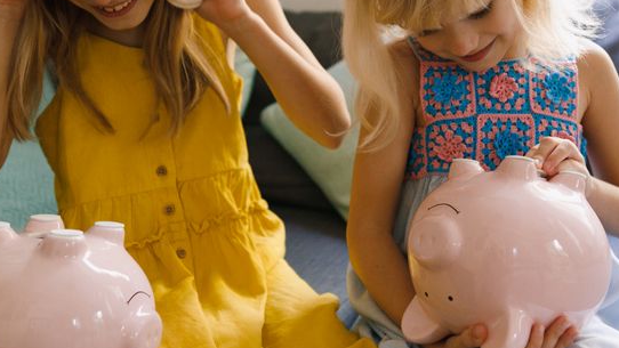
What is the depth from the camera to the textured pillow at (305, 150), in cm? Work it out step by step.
Opposite edges: (342, 60), (342, 219)
True span parallel to the image plane: about 30.5 cm
Span in pixels = 219 - 60 = 159 px
Focal length: about 1020 px
Distance from the camera = focal length * true span / span in pixels = 1020 * 30.5 / 159 = 195.7 cm
